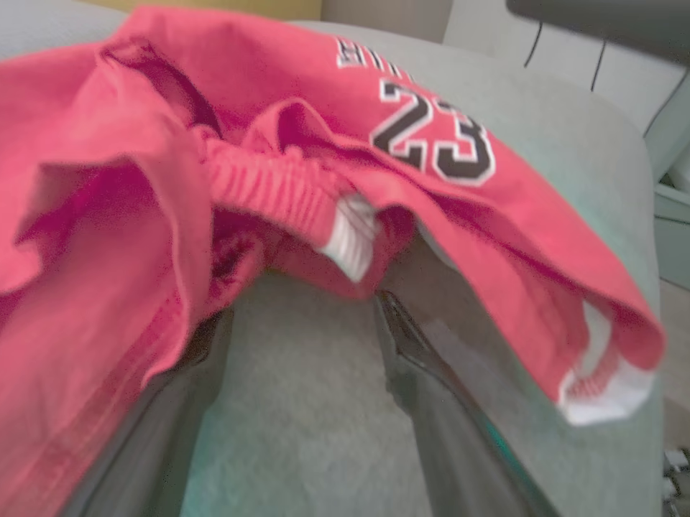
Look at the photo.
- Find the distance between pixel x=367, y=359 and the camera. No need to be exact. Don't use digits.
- one hundred seventeen millimetres
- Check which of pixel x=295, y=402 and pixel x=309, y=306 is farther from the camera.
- pixel x=309, y=306
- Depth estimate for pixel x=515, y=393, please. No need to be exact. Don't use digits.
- one hundred twenty-five millimetres
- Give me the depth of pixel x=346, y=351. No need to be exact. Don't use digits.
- one hundred seventeen millimetres
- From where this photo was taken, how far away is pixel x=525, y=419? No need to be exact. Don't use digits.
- one hundred nineteen millimetres
